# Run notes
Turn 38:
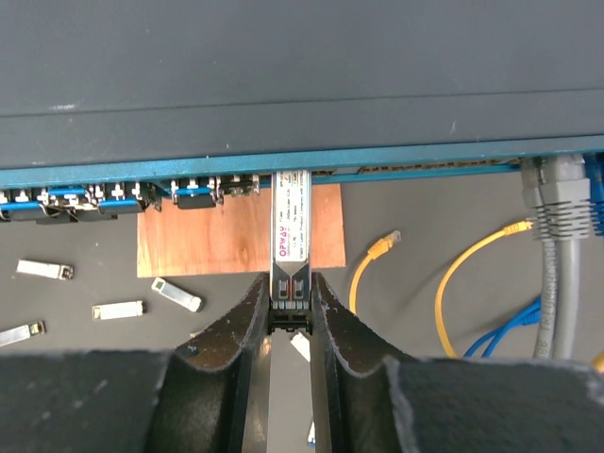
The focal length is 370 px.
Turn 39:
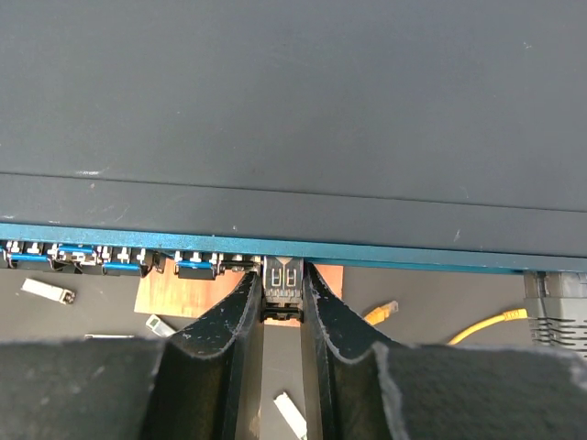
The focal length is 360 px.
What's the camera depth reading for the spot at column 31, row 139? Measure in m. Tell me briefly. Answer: Its depth is about 0.114m.
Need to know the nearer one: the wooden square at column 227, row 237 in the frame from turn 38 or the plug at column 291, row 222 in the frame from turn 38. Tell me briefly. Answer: Should be the plug.
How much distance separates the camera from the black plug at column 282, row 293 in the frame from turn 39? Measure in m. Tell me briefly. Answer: Roughly 0.119m from the viewpoint.
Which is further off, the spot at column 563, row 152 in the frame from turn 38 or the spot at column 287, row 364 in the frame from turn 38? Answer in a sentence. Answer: It's the spot at column 287, row 364 in the frame from turn 38.
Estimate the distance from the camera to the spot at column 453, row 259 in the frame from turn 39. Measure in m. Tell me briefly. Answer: About 0.118m.
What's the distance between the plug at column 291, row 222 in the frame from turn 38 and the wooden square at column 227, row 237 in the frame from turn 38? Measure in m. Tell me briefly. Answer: 0.287m
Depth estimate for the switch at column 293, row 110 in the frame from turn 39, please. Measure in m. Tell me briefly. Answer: Roughly 0.122m.
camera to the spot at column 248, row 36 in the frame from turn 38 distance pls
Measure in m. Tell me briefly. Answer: Roughly 0.116m.
